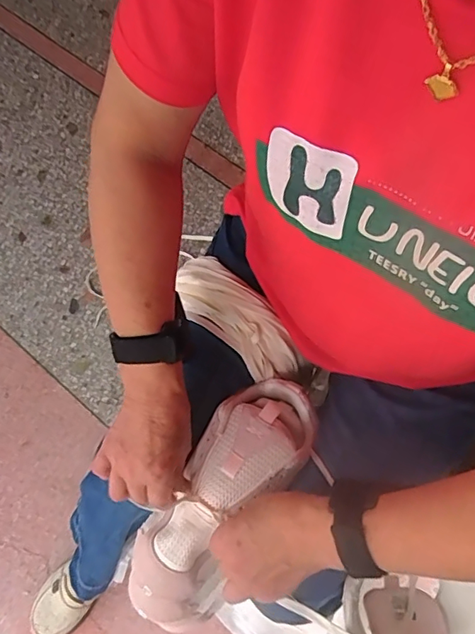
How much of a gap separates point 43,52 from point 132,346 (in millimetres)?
1354

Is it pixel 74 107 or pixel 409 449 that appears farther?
pixel 74 107

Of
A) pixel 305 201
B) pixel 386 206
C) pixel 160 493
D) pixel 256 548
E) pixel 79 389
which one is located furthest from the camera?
pixel 79 389

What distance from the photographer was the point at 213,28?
0.290 m

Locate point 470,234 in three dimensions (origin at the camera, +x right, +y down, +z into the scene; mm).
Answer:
(115, -41, 247)

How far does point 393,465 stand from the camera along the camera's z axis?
0.463m

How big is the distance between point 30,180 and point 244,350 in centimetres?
93.3

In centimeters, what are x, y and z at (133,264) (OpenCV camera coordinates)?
(-8.2, -4.2, 39.7)

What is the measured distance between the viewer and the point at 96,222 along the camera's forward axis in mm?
396

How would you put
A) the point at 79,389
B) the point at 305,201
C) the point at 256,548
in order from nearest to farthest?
1. the point at 305,201
2. the point at 256,548
3. the point at 79,389

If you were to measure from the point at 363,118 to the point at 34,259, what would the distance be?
100.2cm

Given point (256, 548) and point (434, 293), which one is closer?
point (434, 293)

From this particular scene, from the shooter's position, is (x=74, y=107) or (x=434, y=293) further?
(x=74, y=107)

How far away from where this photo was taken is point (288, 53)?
246 millimetres

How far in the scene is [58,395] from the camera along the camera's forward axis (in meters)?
0.980

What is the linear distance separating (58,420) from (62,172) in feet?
1.979

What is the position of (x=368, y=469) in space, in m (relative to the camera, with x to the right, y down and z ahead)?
(0.120, 0.140, 0.462)

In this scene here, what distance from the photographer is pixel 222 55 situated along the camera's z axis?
30.6cm

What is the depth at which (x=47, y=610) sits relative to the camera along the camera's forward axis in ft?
2.649

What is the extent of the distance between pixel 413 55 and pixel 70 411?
2.944 feet

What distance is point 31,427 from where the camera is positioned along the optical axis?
96.4 cm

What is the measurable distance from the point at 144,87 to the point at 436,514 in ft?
1.094

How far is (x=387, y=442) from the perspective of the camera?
0.472 metres
